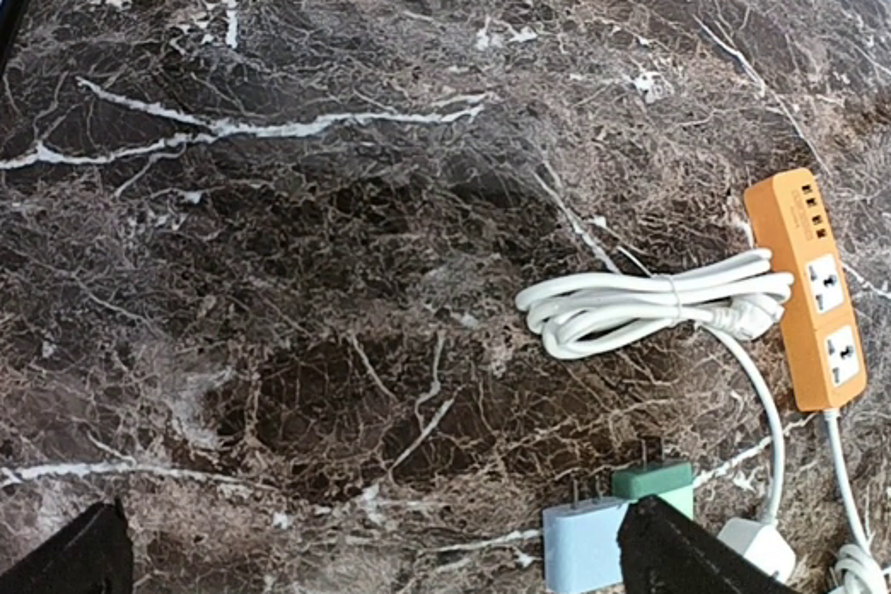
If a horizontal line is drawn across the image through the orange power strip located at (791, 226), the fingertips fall below it.
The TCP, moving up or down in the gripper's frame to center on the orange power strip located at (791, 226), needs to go 3 centimeters down.
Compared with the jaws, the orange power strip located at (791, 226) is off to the right.
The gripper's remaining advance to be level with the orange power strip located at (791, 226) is 22 centimeters.
